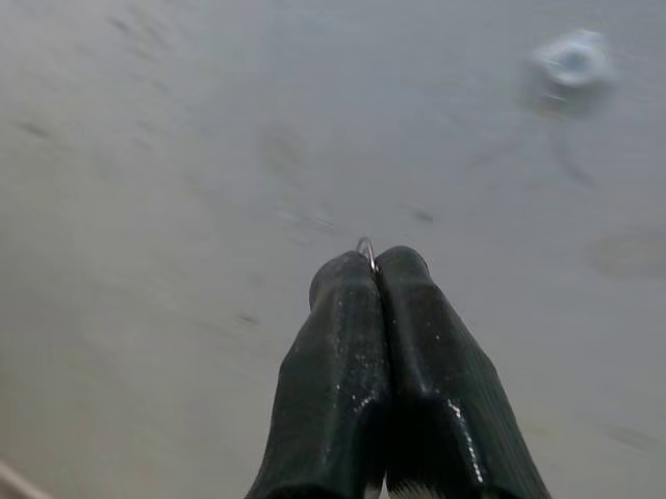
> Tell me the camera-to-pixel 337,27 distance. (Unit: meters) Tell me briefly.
The distance between the lens and pixel 337,27 is 0.385 metres.
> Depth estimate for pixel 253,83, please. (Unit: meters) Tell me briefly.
The camera is separated from pixel 253,83 by 0.434 metres.
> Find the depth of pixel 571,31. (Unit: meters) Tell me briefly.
In this image, the depth of pixel 571,31 is roughly 0.307 metres.
